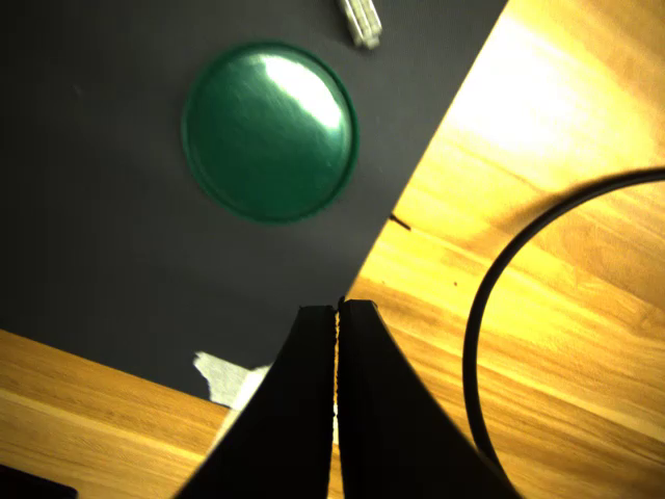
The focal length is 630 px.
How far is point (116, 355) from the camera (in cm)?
31.5
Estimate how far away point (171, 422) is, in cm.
32.7
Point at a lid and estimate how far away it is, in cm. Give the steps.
Position in the image: (269, 131)
Edge pixels: (199, 79), (343, 186)
Size in pixels = sqrt((343 - 199)^2 + (186 - 79)^2) = 179 px
Real size ≈ 8.0 cm
Distance from the camera = focal length * real size / size in pixels = 630 * 8.0 / 179 = 28.2 cm
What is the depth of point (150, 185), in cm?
29.4
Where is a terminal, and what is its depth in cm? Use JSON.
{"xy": [361, 20], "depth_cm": 26.7}
